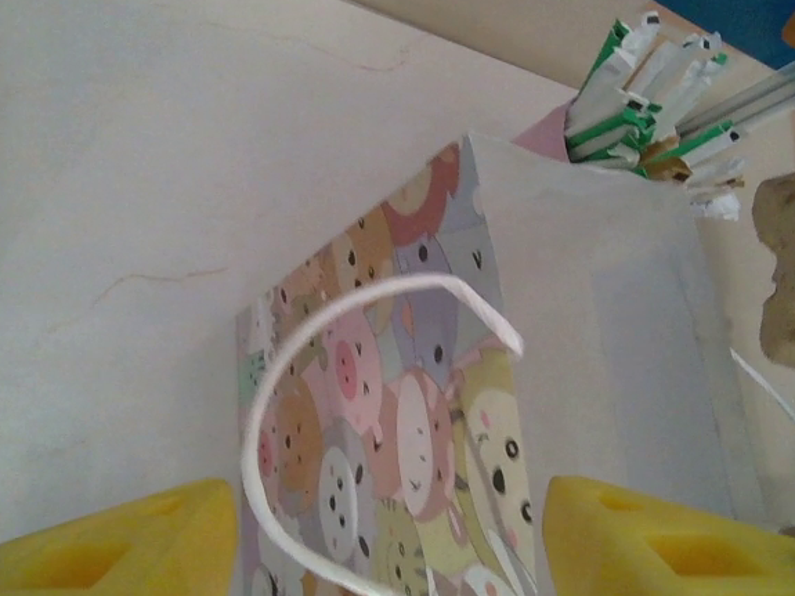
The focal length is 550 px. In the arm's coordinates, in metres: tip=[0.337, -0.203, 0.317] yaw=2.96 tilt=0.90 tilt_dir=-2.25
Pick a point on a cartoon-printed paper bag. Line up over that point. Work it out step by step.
Cartoon-printed paper bag: pixel (415, 444)
Going straight down, the gripper lands at: (142, 485)
Error right in the picture ≈ 0.060 m
Error up in the picture ≈ 0.016 m
Picture right, in the arm's axes = (cos(yaw), sin(yaw)) = (cos(2.96), sin(2.96)) = (-0.984, 0.181)
Picture up, in the arm's axes = (-sin(yaw), cos(yaw)) = (-0.181, -0.984)
Move = error right × picture right + error up × picture up = 0.060 × (-0.984, 0.181) + 0.016 × (-0.181, -0.984) = (-0.062, -0.005) m
Goal = tip + move = (0.337, -0.203) + (-0.062, -0.005) = (0.275, -0.208) m
Distance to move = √((-0.062)² + (-0.005)²) = 0.062 m
Lined up to begin with (within 0.02 m)? 0.062 ≥ 0.02, so no
